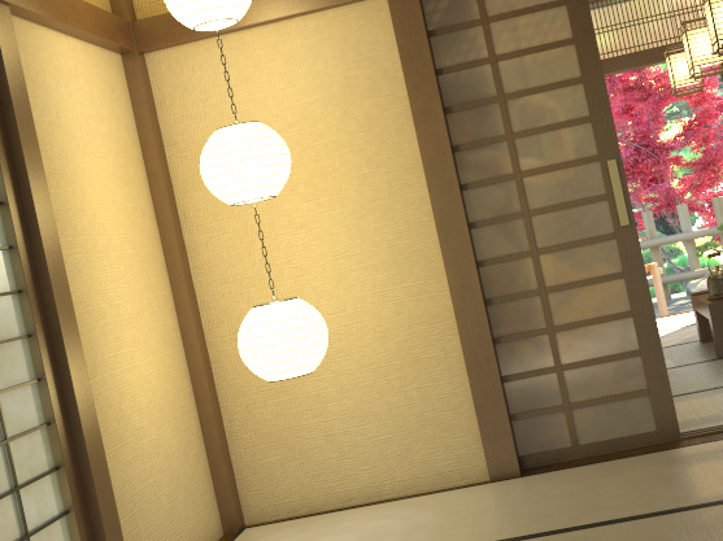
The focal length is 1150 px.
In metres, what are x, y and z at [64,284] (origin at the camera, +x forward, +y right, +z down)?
(4.08, -1.04, 0.05)

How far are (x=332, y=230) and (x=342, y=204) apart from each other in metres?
0.13

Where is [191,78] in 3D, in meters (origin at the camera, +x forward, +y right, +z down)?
(5.32, -0.78, -0.88)

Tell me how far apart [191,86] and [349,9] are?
2.66 ft

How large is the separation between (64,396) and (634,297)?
254 cm

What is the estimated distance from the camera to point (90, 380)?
4244 millimetres

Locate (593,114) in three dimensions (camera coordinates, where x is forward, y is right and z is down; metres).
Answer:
(5.14, 1.05, -0.70)

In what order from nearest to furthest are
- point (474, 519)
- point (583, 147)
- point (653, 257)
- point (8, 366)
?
point (8, 366)
point (474, 519)
point (583, 147)
point (653, 257)

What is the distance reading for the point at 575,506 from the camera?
171 inches

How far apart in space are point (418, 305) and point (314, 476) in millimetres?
925

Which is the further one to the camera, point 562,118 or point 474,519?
point 562,118

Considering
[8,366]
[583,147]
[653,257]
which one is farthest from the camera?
[653,257]

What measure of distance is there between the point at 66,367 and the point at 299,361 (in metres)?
0.90

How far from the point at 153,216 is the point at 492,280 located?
157 centimetres

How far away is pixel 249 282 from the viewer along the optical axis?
5315mm

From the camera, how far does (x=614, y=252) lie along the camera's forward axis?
5159mm

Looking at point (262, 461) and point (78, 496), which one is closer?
point (78, 496)

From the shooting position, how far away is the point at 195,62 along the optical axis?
531cm

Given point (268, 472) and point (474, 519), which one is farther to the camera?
point (268, 472)

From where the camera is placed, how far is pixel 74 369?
4020 millimetres

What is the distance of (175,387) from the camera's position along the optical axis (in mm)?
5079

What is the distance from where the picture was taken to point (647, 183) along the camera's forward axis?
1418 centimetres

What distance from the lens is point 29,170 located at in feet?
13.1
